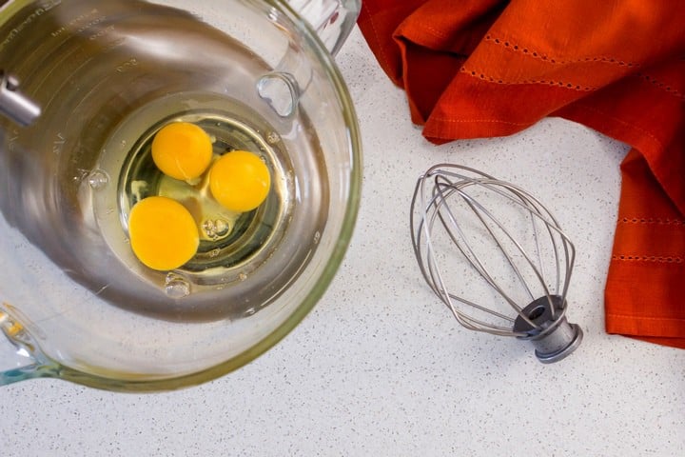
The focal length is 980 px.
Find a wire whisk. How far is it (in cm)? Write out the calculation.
Location: (494, 257)
Opposite edges: (425, 173), (572, 350)
Size in pixels = √((572 − 425)² + (350 − 173)²) = 230 px
True size ≈ 15.9 cm
Distance = focal length × true size ÷ size in pixels = 980 × 15.9 ÷ 230 = 67.7 cm
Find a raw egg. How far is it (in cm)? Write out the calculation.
Location: (163, 233)
Opposite edges: (140, 201), (184, 263)
Size in pixels = √((184 − 140)² + (263 − 201)²) = 76 px
True size ≈ 4.5 cm
Distance = focal length × true size ÷ size in pixels = 980 × 4.5 ÷ 76 = 58.0 cm
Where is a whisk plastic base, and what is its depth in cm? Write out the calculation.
Location: (551, 331)
Opposite edges: (531, 303), (567, 355)
Size in pixels = √((567 − 531)² + (355 − 303)²) = 63 px
True size ≈ 4.2 cm
Distance = focal length × true size ÷ size in pixels = 980 × 4.2 ÷ 63 = 65.3 cm
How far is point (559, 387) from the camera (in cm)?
67.4
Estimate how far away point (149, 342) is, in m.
0.568
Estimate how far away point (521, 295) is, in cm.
68.1
